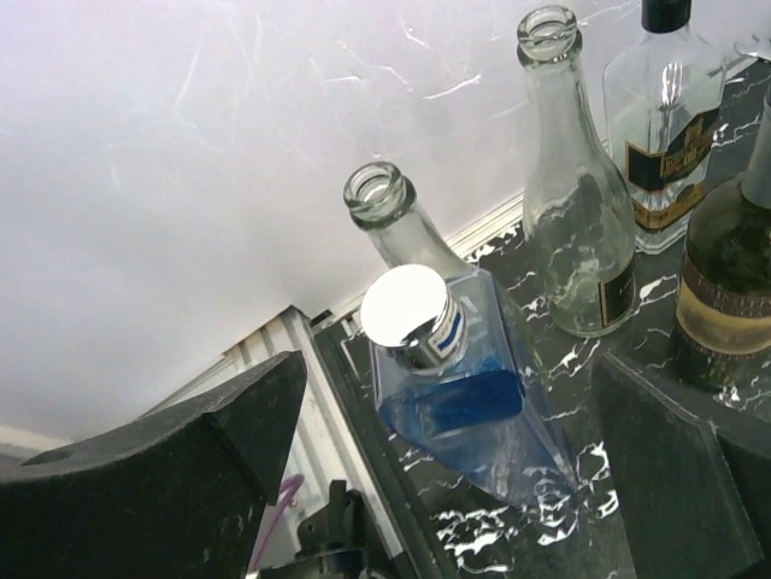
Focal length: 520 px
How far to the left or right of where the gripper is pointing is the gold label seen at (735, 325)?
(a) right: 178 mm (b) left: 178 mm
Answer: a
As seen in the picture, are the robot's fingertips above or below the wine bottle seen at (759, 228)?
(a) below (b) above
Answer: a
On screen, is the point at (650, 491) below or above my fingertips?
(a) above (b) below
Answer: b
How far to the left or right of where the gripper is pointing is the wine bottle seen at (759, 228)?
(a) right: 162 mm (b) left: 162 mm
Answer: a
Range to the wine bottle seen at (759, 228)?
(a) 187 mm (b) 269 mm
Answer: b
